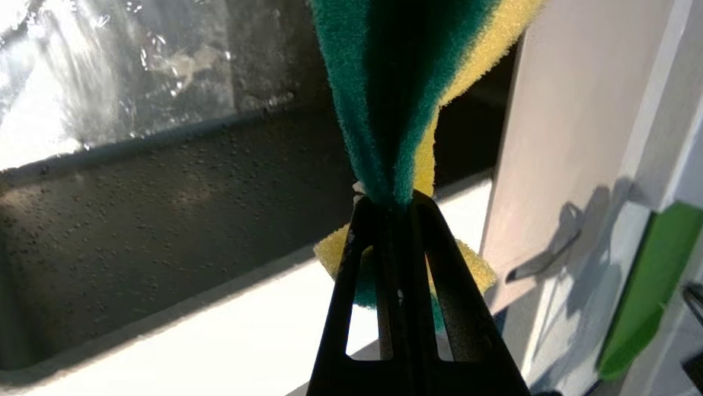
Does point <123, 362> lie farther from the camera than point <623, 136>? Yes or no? No.
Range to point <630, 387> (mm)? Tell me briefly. Estimated at 1161 mm.
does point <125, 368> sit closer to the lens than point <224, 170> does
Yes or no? Yes.
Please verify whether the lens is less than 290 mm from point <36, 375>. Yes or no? Yes.
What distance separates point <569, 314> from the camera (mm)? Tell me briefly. About 672 mm from the camera.
